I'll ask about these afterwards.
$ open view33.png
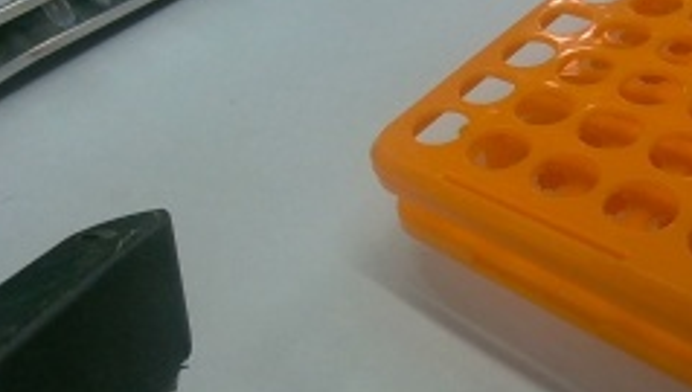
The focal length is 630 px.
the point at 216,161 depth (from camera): 30.1 centimeters
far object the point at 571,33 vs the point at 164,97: the point at 164,97
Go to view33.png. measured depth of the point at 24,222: 30.7 centimeters
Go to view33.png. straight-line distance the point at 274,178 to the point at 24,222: 11.7 centimeters
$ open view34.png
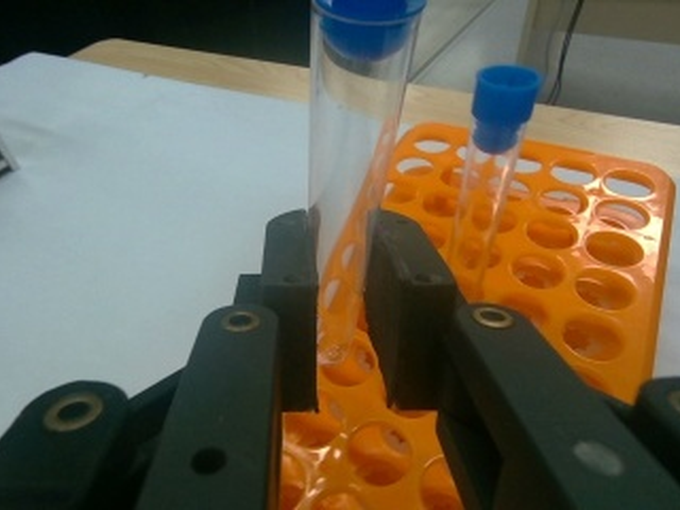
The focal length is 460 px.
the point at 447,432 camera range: 7.9 centimeters
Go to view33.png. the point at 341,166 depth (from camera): 27.1 centimeters
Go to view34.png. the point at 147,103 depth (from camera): 40.9 centimeters
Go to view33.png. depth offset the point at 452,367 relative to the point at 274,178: -9.5 centimeters
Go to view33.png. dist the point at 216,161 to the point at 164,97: 7.8 centimeters
